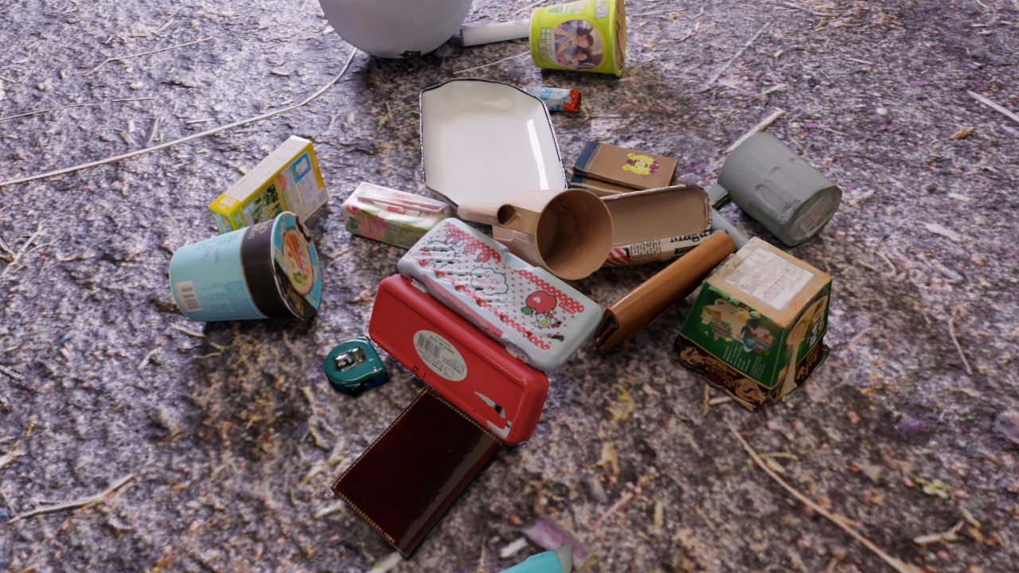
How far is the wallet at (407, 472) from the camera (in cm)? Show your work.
Edge pixels: (467, 416), (367, 522)
Actual size: about 12.3 cm
Size in pixels = sqrt((467 - 367)^2 + (522 - 416)^2) = 146 px
Focal length: about 730 px
Distance from the camera = focal length * actual size / size in pixels = 730 * 12.3 / 146 = 61.5 cm
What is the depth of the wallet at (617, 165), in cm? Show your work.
Edge pixels: (574, 163), (671, 183)
Actual size: about 11.7 cm
Size in pixels = sqrt((671 - 574)^2 + (183 - 163)^2) = 99 px
Distance from the camera = focal length * actual size / size in pixels = 730 * 11.7 / 99 = 86.3 cm
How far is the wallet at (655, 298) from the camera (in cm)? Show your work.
Edge pixels: (594, 340), (734, 243)
Actual size: about 15.8 cm
Size in pixels = sqrt((734 - 594)^2 + (340 - 243)^2) = 170 px
Distance from the camera = focal length * actual size / size in pixels = 730 * 15.8 / 170 = 67.8 cm
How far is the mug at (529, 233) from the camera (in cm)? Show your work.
Edge pixels: (462, 203), (596, 270)
Actual size: about 14.5 cm
Size in pixels = sqrt((596 - 462)^2 + (270 - 203)^2) = 150 px
Distance from the camera = focal length * actual size / size in pixels = 730 * 14.5 / 150 = 70.6 cm
